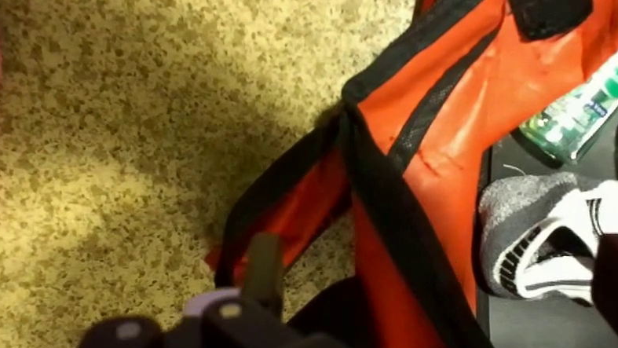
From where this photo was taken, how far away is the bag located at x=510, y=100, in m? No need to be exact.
0.29
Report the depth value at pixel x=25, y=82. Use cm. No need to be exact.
35
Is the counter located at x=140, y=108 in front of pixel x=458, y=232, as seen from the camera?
Nope
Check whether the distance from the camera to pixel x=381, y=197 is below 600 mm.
Yep
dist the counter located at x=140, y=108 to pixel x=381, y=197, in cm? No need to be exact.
17
